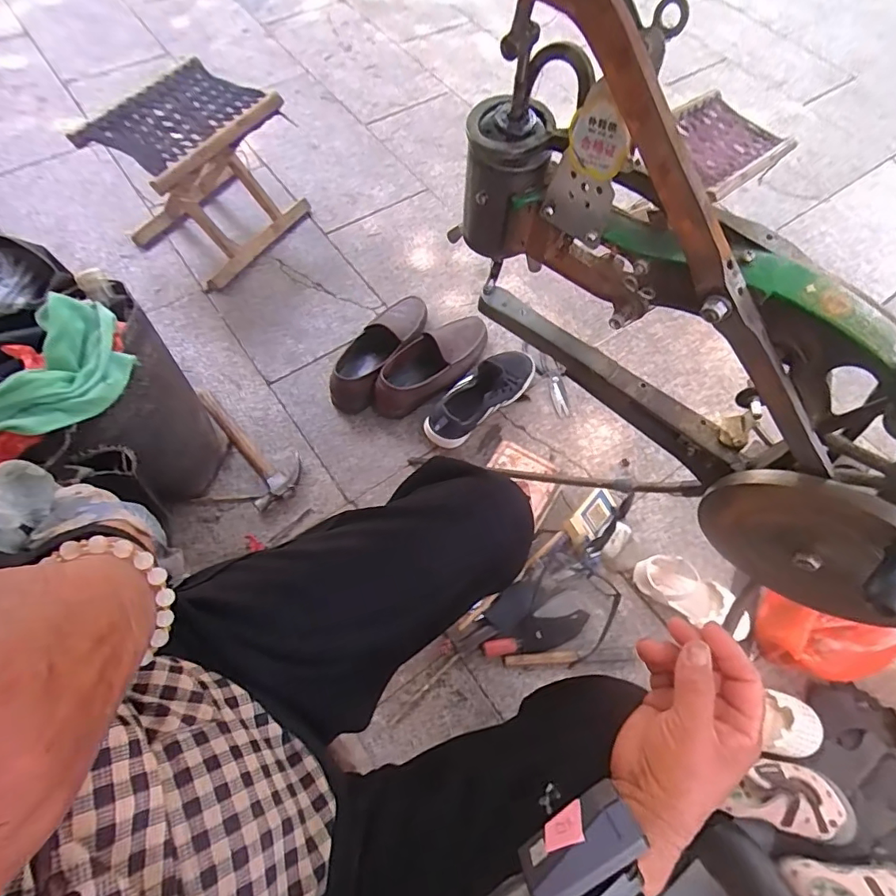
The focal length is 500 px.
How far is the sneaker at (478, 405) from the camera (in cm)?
94.9
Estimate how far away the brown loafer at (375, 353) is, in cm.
102.0
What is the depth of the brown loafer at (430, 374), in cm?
100.7
